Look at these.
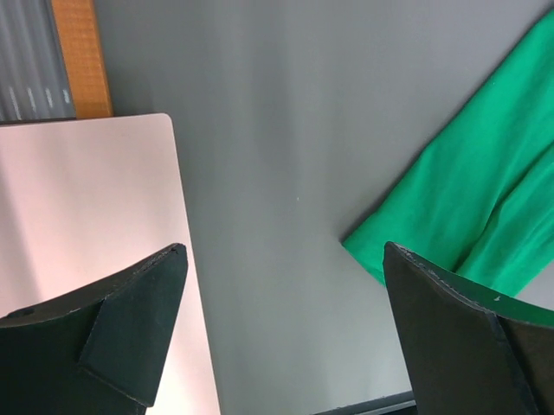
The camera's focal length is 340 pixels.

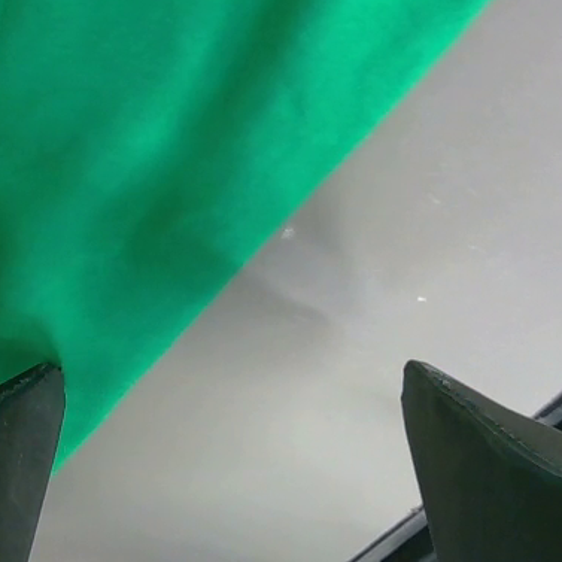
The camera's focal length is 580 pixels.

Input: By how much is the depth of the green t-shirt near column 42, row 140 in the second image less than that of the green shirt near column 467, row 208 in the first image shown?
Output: 8 inches.
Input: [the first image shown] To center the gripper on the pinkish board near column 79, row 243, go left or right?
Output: Left.
